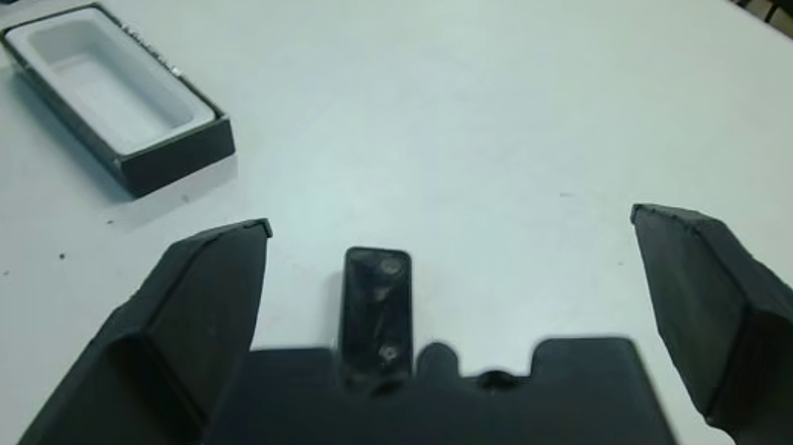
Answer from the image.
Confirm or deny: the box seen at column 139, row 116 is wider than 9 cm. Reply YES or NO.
NO

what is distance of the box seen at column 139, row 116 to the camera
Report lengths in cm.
21.5

